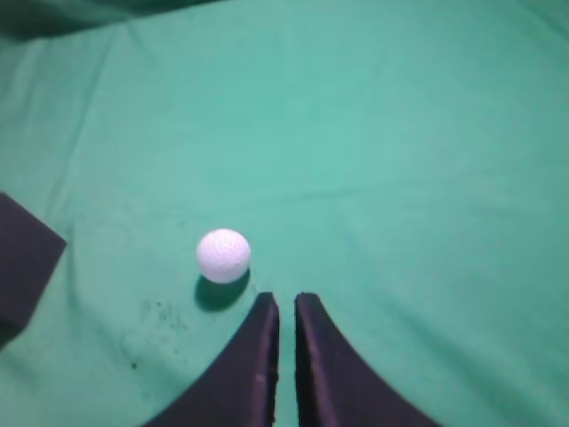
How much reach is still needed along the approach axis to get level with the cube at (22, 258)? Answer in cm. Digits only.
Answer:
19.4
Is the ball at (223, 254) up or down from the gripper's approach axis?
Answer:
down
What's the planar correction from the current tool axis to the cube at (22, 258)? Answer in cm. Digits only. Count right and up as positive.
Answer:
-19.6, -10.9
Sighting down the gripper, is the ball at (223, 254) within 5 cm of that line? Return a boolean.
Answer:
False
